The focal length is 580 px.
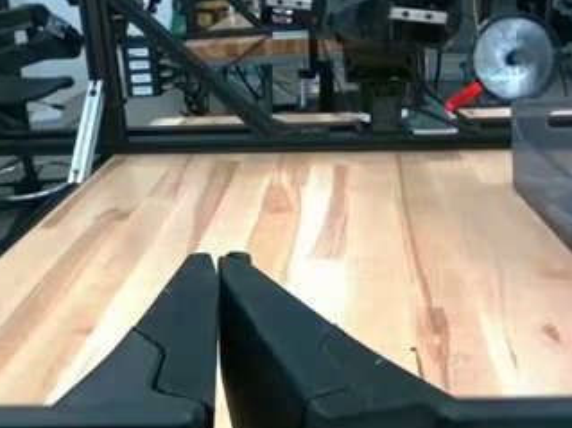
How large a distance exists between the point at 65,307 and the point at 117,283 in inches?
1.90

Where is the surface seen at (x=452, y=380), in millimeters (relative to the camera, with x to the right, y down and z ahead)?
(94, 96, 369)

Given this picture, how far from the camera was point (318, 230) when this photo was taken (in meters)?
0.558

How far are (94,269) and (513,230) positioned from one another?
361 mm

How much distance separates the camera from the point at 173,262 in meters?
0.503

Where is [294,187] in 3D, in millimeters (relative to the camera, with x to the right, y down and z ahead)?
(7, -30, 655)

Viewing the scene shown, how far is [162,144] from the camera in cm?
78.5

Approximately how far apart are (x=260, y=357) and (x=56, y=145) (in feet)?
2.609

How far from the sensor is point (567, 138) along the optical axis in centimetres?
63.7

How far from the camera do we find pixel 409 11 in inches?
21.92

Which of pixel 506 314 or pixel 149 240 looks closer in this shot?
pixel 506 314

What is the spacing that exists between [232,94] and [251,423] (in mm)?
688

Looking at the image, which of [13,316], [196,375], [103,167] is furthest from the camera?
[103,167]

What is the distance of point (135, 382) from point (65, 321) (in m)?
0.395

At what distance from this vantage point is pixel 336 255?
0.513 metres

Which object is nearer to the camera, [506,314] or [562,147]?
[506,314]

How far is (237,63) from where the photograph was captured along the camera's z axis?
69.26 inches

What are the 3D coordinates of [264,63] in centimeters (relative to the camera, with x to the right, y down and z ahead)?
(-6.7, -44.6, 174.1)

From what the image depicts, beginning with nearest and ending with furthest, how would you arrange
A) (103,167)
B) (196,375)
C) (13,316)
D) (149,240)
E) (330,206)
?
(196,375), (13,316), (149,240), (330,206), (103,167)

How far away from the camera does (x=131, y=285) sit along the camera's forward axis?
0.468m

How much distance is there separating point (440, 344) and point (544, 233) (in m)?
0.195

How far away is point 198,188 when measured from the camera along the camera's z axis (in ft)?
2.164
